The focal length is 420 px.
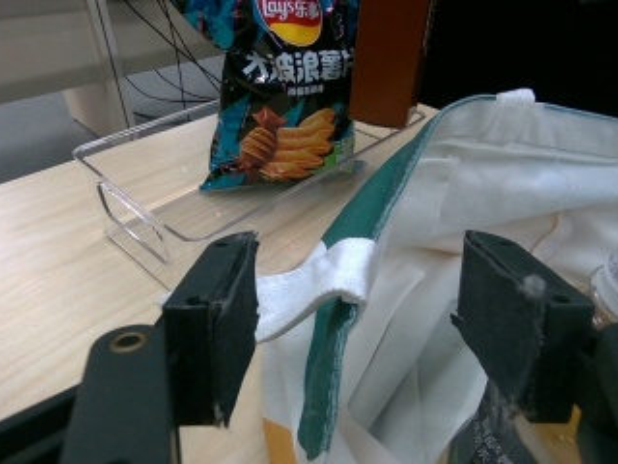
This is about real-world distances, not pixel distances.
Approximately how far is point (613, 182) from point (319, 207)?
9.01 inches

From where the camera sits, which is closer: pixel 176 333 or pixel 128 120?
pixel 176 333

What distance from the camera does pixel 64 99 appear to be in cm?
210.9

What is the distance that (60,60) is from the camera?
53.65 inches

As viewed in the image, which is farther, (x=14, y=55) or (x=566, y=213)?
(x=14, y=55)

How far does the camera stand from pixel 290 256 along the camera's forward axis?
0.341 m

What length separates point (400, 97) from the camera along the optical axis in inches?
13.20

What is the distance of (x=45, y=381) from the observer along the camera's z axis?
0.249m

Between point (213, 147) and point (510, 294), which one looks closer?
point (510, 294)

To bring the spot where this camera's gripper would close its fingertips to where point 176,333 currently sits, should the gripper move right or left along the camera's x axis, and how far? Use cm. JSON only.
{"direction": "left", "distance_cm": 3.7}

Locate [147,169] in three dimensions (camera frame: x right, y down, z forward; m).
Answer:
(-0.164, -0.064, 0.435)

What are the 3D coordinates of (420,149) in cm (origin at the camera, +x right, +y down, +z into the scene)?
(4.5, -3.3, 16.9)

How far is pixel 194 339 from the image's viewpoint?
2.83 inches

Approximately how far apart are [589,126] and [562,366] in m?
0.243

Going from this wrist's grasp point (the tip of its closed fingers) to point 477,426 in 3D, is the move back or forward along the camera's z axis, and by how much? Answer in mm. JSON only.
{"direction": "forward", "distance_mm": 47}

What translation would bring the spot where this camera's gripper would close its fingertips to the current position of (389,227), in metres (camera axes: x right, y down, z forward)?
(0.015, -0.009, 0.040)

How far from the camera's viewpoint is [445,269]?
314mm

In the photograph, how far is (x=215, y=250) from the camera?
0.094m

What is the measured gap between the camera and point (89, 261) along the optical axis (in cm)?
32.8

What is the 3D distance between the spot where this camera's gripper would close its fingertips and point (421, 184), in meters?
0.150

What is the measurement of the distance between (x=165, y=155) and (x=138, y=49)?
1.261 meters

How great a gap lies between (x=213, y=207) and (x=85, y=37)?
1323 millimetres

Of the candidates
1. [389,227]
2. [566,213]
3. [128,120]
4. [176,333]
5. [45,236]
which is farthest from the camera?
[128,120]

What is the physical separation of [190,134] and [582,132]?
0.399 m

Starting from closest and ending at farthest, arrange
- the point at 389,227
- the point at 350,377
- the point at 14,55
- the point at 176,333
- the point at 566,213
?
1. the point at 176,333
2. the point at 389,227
3. the point at 350,377
4. the point at 566,213
5. the point at 14,55

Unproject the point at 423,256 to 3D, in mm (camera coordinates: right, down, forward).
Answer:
(89, 19, 321)

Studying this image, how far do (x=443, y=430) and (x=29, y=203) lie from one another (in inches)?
15.19
